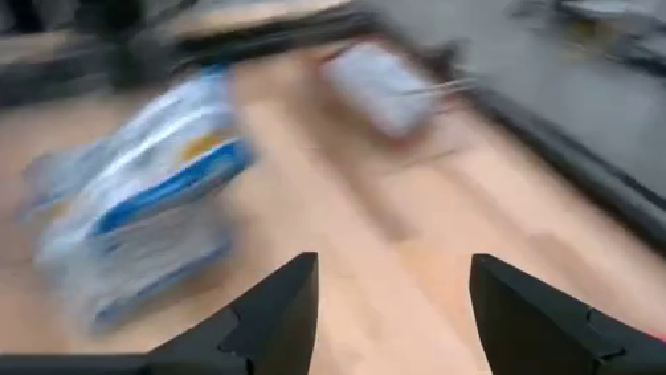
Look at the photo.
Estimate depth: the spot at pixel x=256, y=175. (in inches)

18.1 inches.

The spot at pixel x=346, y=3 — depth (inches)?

28.7 inches.

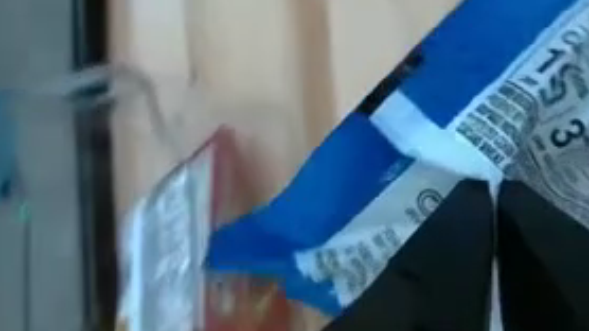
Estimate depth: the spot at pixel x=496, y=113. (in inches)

4.6 inches.

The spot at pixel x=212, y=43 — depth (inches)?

18.6 inches.

